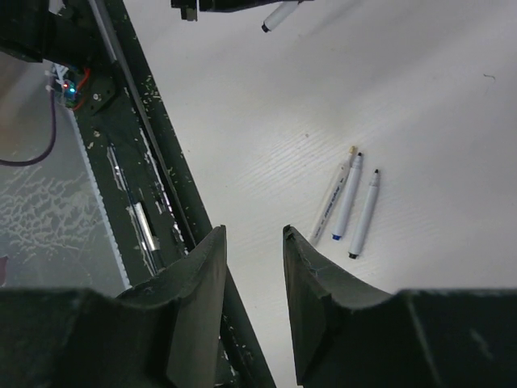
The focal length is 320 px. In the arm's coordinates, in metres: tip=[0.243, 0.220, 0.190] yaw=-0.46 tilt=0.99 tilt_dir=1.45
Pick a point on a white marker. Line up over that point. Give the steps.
White marker: at (358, 242)
Where the gripper would land: (337, 216)
Offset right in the picture ≈ 0.020 m
Offset up in the picture ≈ -0.024 m
Picture right, in the arm's axes = (cos(yaw), sin(yaw)) = (cos(-0.46), sin(-0.46)) = (0.896, -0.444)
Picture up, in the arm's axes = (-sin(yaw), cos(yaw)) = (0.444, 0.896)
Move = offset right * picture right + offset up * picture up = 0.020 * (0.896, -0.444) + (-0.024) * (0.444, 0.896) = (0.007, -0.030) m
Target = tip + move = (0.243, 0.220) + (0.007, -0.030) = (0.250, 0.190) m
Distance to move = sqrt(0.007^2 + (-0.030)^2) = 0.031 m
Already lined up (within 0.02 m)? 0.031 >= 0.02, so no
